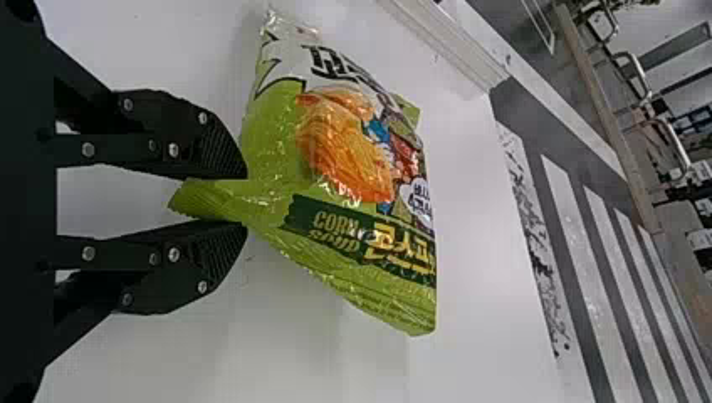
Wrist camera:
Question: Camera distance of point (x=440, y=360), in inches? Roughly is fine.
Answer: 12 inches

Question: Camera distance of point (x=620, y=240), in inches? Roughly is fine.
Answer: 153 inches

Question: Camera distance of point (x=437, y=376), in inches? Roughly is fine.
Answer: 11 inches

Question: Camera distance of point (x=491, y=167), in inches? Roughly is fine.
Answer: 20 inches

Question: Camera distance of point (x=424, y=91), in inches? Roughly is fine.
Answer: 18 inches

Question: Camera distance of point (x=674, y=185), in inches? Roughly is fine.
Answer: 217 inches

